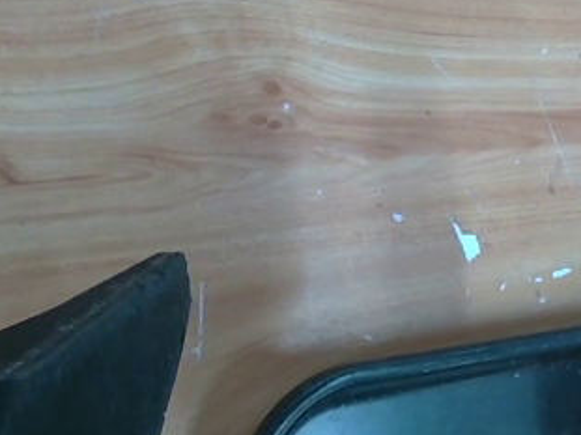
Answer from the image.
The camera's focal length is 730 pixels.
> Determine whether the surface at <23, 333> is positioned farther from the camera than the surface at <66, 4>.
No.
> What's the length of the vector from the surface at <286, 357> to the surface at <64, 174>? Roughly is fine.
3 in.
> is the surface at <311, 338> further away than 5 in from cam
Yes.
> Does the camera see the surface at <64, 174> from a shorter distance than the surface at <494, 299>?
Yes.
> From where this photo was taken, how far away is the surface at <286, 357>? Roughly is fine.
9 in.
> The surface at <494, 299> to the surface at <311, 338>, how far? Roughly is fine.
3 in.
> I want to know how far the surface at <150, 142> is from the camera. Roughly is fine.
8 in.
